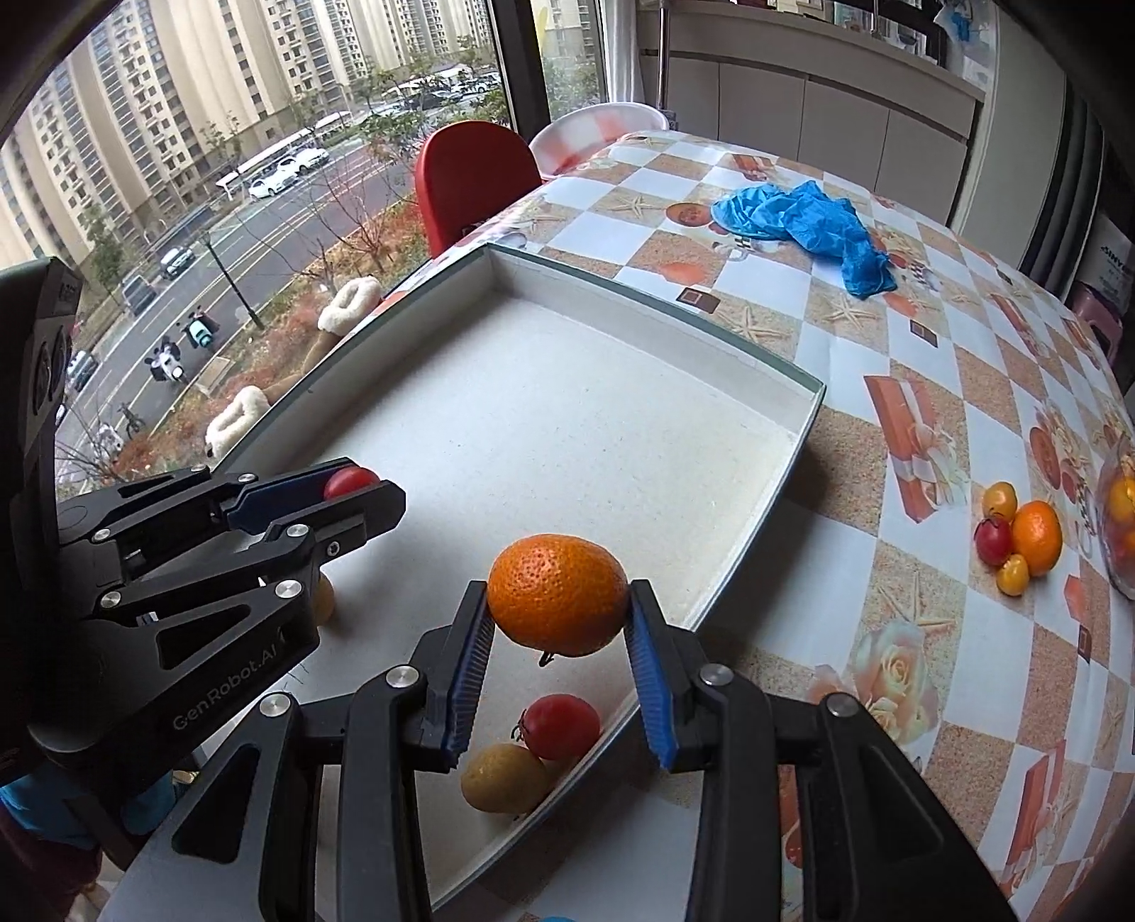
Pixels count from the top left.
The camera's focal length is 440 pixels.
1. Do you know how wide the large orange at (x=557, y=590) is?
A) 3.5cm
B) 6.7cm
A
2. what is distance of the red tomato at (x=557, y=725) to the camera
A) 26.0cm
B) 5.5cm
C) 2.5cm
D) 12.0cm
D
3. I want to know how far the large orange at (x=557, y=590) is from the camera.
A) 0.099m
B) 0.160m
A
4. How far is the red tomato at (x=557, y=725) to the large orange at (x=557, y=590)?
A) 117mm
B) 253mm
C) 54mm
C
